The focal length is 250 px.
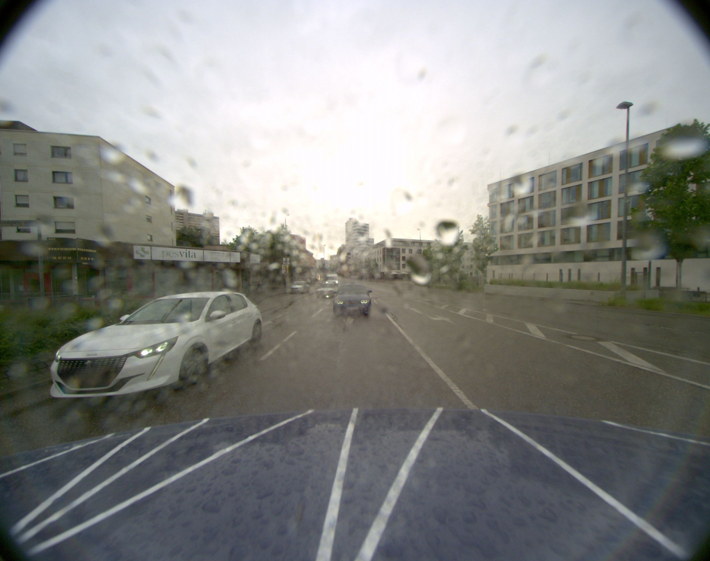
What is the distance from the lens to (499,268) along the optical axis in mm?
49806

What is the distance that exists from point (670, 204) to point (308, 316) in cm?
1653

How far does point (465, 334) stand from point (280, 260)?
36891 millimetres

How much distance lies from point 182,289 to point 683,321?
25853mm

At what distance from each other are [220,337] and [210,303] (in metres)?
0.71

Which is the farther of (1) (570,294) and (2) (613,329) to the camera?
(1) (570,294)

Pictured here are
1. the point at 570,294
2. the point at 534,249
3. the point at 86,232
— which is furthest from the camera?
the point at 534,249

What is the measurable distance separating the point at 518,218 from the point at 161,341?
55748mm

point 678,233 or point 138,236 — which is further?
point 138,236

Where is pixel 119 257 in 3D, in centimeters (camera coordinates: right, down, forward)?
(-1362, -146, 1431)

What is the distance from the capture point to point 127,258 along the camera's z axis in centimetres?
1461

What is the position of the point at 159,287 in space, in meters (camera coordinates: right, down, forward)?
(-13.26, 0.29, 16.82)

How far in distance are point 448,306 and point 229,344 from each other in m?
12.4

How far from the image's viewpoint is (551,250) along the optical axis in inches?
1668

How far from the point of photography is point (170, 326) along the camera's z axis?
4268mm

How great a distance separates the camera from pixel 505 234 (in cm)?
4859

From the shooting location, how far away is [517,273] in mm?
47079

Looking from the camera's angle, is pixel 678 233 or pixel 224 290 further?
pixel 224 290

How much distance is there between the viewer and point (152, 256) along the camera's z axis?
15.4 meters

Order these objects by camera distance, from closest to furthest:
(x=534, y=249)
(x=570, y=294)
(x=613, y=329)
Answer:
1. (x=613, y=329)
2. (x=570, y=294)
3. (x=534, y=249)

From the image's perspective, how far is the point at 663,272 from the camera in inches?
1301

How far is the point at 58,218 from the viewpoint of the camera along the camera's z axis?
2727cm

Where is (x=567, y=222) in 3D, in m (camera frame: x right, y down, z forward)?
(34.34, -9.83, 40.63)
